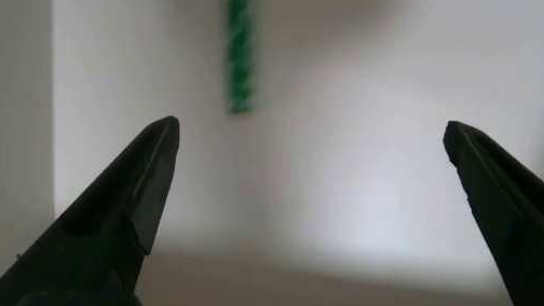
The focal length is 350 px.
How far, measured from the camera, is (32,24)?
0.200 meters

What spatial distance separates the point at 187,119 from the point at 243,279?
126 millimetres

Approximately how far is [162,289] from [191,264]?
0.028 metres

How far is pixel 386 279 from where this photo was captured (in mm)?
263

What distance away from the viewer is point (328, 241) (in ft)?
0.848

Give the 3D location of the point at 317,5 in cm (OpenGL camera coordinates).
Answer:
(2.7, 8.7, -20.3)

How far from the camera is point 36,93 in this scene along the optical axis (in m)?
0.213

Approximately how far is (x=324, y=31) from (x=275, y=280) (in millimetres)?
180

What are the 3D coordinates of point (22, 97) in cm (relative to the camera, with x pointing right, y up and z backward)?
(-14.1, 3.2, -20.5)

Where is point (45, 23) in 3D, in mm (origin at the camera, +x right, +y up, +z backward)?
(-132, 76, -208)

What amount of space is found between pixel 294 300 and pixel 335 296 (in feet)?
0.101

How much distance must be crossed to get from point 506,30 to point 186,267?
262 mm

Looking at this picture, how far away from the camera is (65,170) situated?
24.1 centimetres

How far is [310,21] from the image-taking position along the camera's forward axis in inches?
8.15

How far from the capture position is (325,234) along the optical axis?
0.845 feet

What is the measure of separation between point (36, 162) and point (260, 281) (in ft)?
0.557

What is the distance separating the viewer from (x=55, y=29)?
0.214m

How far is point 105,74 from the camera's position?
8.81 inches
